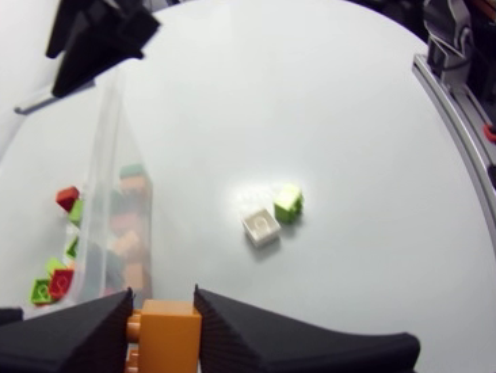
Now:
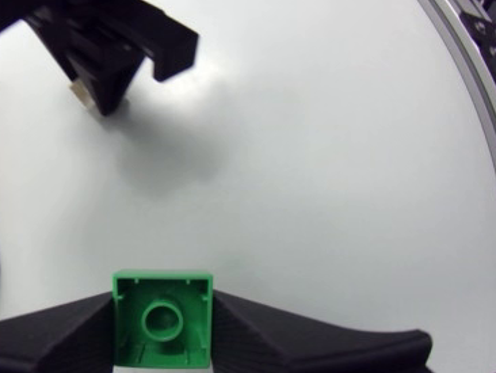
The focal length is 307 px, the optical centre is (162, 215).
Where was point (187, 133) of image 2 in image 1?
[301, 258]
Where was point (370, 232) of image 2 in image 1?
[406, 326]
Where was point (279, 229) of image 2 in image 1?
[351, 322]
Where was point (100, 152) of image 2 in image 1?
[243, 262]
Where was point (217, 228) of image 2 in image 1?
[315, 319]
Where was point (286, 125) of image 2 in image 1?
[361, 258]
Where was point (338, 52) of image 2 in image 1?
[398, 206]
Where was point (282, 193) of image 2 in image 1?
[355, 300]
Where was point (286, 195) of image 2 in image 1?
[357, 302]
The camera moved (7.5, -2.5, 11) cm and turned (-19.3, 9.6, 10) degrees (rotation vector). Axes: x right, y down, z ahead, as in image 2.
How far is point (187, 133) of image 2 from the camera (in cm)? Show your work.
Same point in image 1: (301, 258)
Lens distortion: too large to triangulate
Estimated depth ≈ 20.7 cm
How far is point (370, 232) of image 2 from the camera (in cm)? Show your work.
Same point in image 1: (406, 326)
Lens distortion: too large to triangulate
Estimated depth ≈ 16.6 cm
